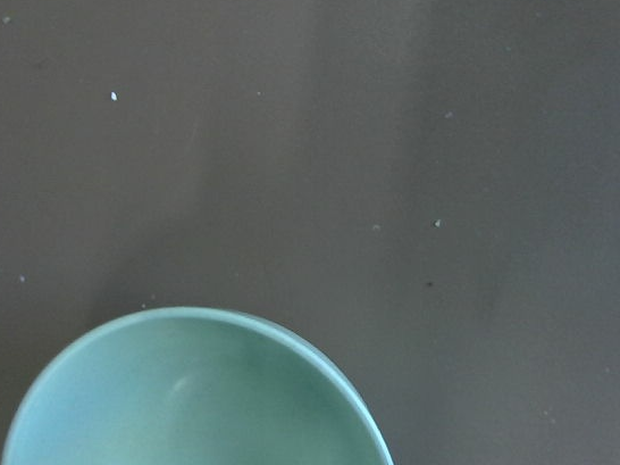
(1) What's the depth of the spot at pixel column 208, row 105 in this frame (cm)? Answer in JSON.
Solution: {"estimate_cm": 23.5}
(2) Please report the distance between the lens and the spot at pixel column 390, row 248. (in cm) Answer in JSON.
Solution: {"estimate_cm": 22.6}
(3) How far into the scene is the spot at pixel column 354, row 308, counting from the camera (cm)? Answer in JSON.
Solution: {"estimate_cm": 22.9}
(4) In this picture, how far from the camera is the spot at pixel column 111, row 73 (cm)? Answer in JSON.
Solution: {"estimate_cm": 24.1}
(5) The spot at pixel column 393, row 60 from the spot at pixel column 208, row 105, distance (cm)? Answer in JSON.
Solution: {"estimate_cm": 8.4}
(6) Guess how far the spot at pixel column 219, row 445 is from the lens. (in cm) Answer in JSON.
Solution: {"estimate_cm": 21.3}
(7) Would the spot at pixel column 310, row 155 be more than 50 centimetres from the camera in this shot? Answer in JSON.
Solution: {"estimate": false}
